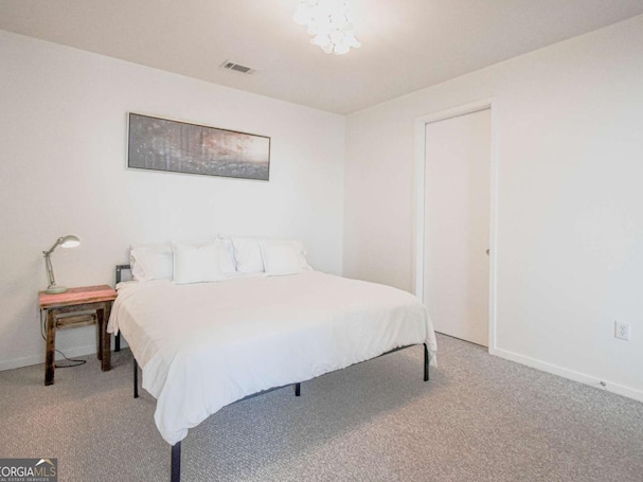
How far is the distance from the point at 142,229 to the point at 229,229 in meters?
0.84

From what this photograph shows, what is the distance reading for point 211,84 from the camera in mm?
3596

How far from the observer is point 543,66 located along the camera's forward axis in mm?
2766

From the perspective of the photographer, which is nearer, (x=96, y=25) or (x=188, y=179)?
(x=96, y=25)

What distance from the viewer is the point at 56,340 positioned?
2942 mm

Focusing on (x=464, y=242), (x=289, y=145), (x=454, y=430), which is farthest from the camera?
(x=289, y=145)

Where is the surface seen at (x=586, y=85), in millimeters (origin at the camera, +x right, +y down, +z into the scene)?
(1955, -1149, 2547)

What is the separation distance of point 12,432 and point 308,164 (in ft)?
11.6

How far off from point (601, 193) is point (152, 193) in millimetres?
3713

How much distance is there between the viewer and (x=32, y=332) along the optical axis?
2856mm

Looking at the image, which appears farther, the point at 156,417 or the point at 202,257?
the point at 202,257

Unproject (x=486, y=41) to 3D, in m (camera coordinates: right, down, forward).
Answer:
(1.28, -1.54, 2.68)

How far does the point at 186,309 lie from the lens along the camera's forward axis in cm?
206

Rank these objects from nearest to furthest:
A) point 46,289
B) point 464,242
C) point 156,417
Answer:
point 156,417, point 46,289, point 464,242

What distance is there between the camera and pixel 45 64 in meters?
2.82

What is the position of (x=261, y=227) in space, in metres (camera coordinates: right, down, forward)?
(-0.69, -0.16, 3.99)

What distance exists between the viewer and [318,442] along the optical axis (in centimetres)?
185

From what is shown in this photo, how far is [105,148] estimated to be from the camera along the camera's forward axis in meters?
3.08

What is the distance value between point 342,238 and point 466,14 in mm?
2928

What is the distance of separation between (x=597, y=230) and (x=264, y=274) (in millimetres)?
2739

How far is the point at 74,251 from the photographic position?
9.78 feet

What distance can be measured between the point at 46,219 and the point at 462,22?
3.53m

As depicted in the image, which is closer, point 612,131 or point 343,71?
point 612,131
